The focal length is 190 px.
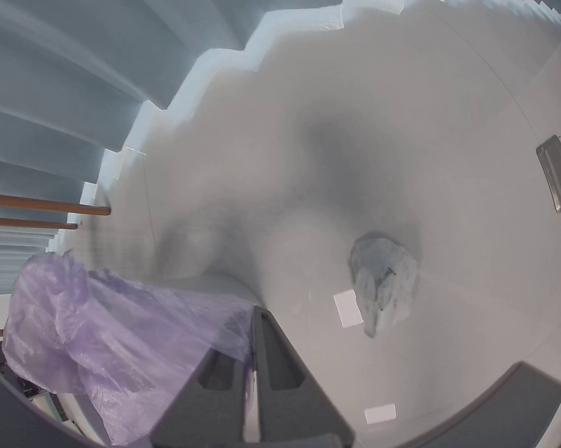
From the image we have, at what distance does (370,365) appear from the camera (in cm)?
24.2

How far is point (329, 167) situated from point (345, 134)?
0.06 metres

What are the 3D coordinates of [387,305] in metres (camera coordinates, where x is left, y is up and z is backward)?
(-0.099, -0.075, -0.163)

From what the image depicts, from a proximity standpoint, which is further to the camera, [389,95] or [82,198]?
[82,198]

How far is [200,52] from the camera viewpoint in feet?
1.09

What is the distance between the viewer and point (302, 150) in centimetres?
29.5

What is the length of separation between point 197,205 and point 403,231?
34.6cm

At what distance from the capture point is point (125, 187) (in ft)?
1.42

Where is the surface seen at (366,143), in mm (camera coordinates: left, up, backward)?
(-130, 117, -267)

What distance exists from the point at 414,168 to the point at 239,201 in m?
0.28

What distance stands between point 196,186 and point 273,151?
0.543 feet

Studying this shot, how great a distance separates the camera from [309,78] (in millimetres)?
297

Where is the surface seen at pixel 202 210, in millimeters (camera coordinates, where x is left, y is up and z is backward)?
(146, 25, -344)

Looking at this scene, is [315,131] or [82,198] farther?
[82,198]

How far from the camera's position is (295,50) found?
0.31m

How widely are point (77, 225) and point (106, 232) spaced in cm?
30.9

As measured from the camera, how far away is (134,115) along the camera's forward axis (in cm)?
38.0

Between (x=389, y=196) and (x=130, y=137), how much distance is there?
664 mm

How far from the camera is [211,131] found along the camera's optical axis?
0.35 meters

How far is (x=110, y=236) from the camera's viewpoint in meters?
0.44
